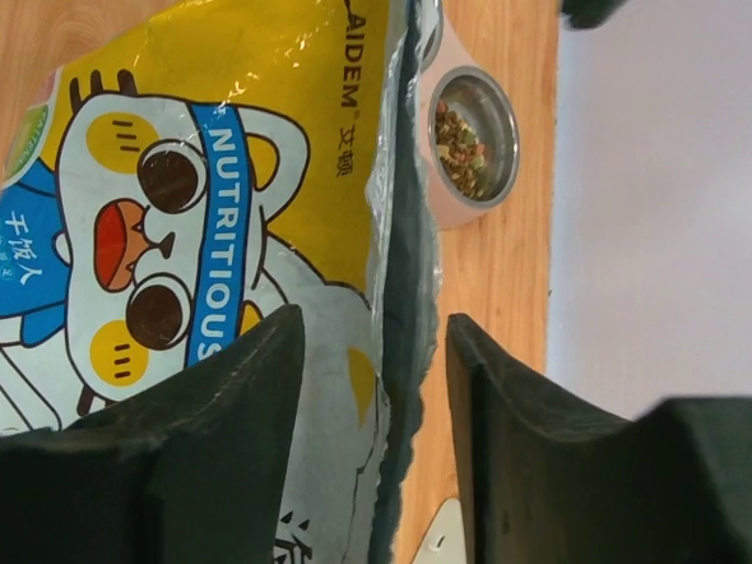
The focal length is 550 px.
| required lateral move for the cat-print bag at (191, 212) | left |
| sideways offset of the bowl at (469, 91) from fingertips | right 0.08 m |
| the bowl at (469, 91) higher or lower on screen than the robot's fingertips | higher |
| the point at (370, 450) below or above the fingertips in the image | below |
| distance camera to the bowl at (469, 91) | 0.54 m |
